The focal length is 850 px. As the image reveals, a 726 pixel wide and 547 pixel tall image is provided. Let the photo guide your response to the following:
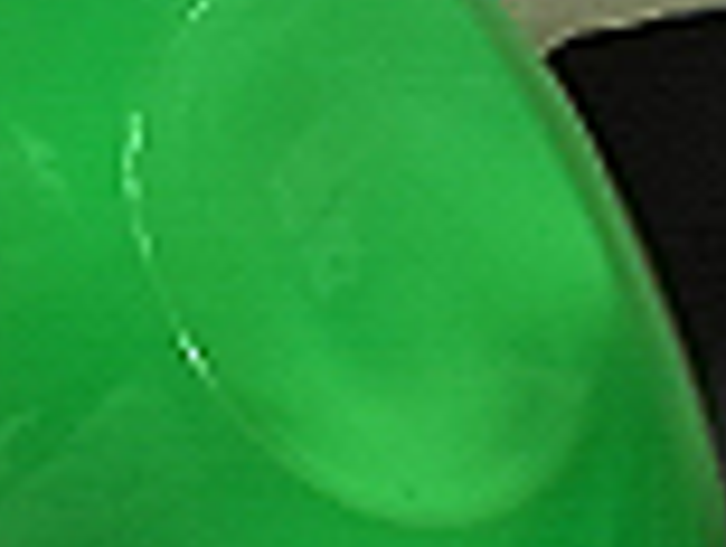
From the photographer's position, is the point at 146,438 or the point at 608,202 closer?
the point at 608,202

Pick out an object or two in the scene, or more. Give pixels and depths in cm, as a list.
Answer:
- green bowl (165, 268): 20.1 cm

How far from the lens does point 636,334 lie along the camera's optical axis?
0.383 ft

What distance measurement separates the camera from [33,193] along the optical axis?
20.1 cm

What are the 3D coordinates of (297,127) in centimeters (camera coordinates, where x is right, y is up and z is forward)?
(-1.3, 3.1, 18.3)

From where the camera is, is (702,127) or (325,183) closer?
(325,183)

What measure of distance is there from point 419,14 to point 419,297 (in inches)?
2.20

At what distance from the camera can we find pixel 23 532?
0.198 meters

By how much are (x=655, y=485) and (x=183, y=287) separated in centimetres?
11.7

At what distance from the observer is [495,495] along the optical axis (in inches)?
6.83

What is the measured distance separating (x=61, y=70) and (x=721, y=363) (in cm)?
33.6

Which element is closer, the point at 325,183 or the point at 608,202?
the point at 608,202

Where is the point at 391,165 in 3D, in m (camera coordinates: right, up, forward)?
(0.006, 0.022, 0.174)

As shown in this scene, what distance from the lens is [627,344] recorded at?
0.418 ft

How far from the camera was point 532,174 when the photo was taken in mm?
156

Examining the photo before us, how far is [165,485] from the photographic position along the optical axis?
7.88 inches

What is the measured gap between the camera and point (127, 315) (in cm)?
20.3
